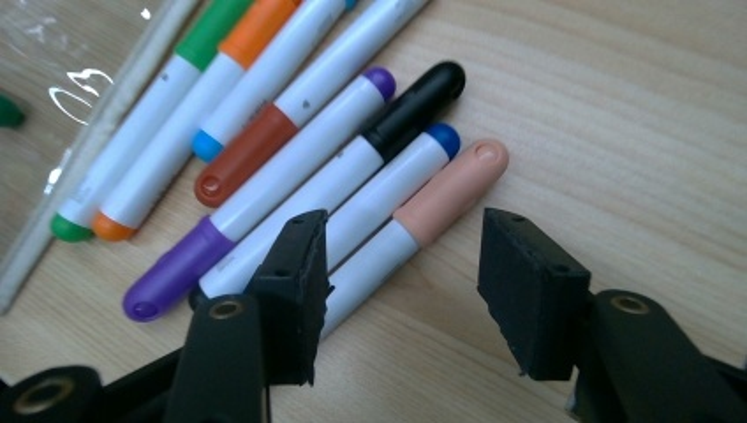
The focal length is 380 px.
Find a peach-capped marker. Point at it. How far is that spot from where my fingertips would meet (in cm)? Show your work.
Where the fingertips would meet: pixel (403, 233), depth ≈ 11.2 cm
Peach-capped marker: pixel (451, 191), depth ≈ 13.6 cm
Ahead = object depth - fingertip depth = 13.6 - 11.2 = 2.4 cm
Right of the fingertips ≈ 1.9 cm
Down from the fingertips ≈ -1.4 cm
Straight-line distance = √(ahead² + right² + down²) = √(2.4² + 1.9² + (-1.4)²) = 3.4 cm
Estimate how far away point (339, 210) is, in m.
0.14
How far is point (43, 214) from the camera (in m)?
0.17
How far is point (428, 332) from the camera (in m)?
0.14
